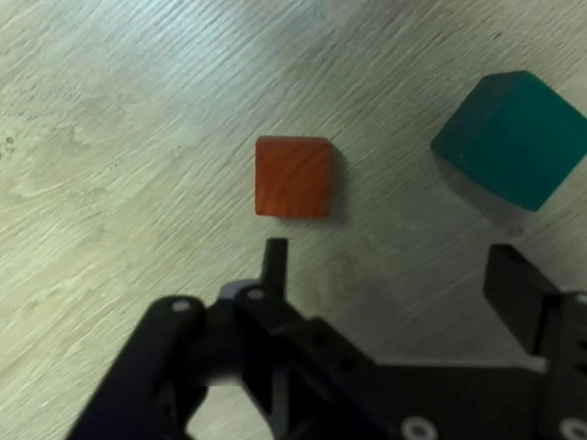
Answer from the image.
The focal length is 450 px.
[request] The orange block located at column 295, row 178: how wide? Use mm. Format: JSON
[reply] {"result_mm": 40}
[request] I want to know how far the green block located at column 523, row 144 is from the camera. Use mm. Format: JSON
[reply] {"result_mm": 213}
